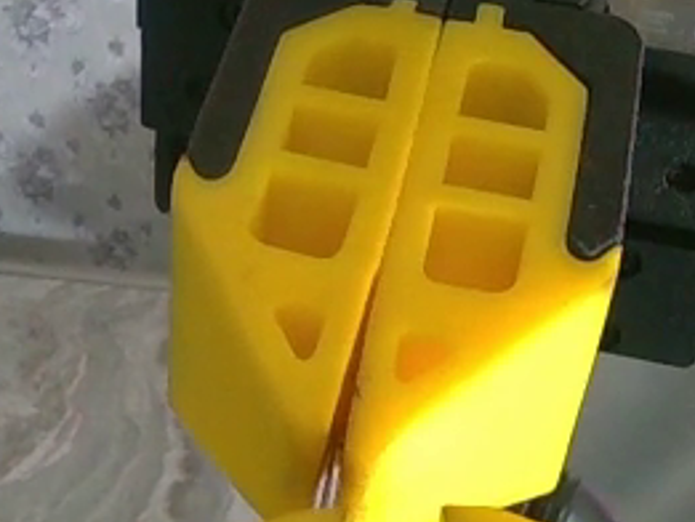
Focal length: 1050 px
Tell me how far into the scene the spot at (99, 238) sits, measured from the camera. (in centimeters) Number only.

83.0

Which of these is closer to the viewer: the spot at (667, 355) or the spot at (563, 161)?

spot at (563, 161)

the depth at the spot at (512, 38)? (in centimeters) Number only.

13.1

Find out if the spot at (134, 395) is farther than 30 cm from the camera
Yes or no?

Yes

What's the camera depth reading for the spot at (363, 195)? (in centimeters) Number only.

11.6

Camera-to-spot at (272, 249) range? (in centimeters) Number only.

11.2

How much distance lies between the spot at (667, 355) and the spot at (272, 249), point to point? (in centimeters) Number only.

9.2

